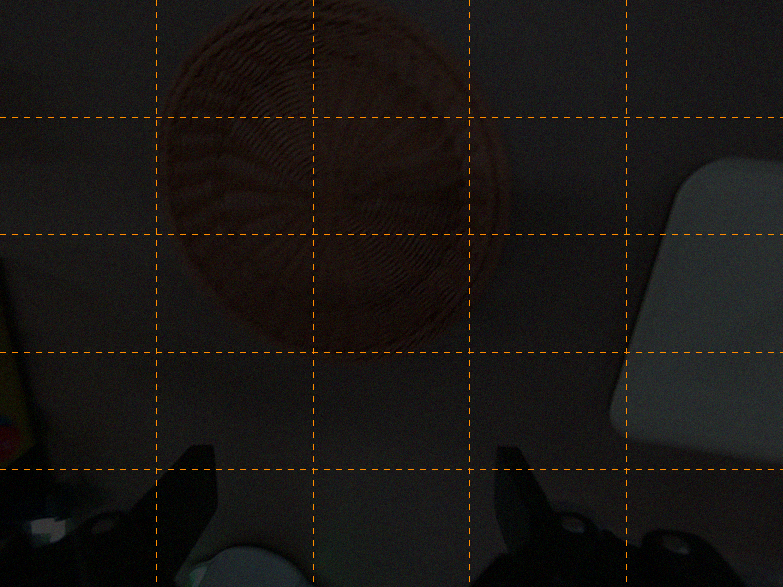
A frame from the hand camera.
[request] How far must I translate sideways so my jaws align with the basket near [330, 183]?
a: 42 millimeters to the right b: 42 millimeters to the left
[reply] b
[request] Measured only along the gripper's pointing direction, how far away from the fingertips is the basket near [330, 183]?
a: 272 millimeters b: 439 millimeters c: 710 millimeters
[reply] a
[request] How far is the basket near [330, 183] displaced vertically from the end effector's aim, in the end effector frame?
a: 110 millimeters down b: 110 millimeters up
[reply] b
